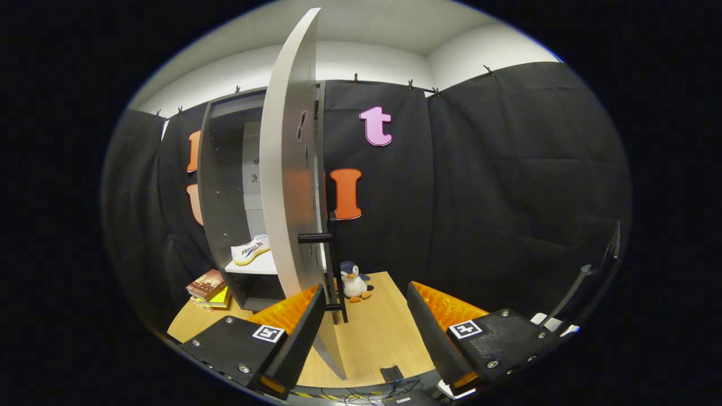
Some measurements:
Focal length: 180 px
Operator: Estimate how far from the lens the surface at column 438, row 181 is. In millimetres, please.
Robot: Roughly 1085 mm.
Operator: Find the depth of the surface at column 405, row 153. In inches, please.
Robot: 40.1 in.
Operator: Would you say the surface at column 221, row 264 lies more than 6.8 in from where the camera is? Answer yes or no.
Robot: yes
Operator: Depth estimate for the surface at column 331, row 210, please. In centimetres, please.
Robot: It's 97.8 cm away.
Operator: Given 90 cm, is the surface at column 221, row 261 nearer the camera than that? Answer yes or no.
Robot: yes
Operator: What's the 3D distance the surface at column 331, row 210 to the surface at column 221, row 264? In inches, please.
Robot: Roughly 25.5 in.
